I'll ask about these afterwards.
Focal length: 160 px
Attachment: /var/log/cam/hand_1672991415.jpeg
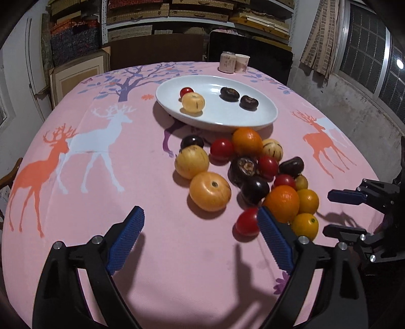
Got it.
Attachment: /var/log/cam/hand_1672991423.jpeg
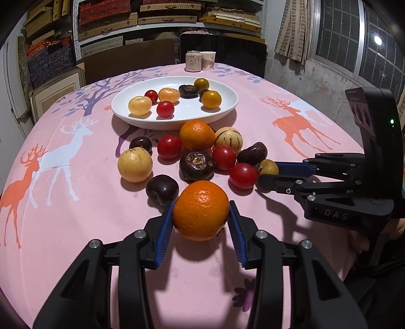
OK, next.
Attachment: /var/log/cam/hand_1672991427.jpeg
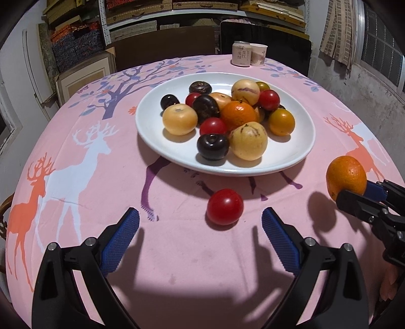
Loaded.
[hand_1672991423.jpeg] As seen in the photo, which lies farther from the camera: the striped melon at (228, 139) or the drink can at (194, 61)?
drink can
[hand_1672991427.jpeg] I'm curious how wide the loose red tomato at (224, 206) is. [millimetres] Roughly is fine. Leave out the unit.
30
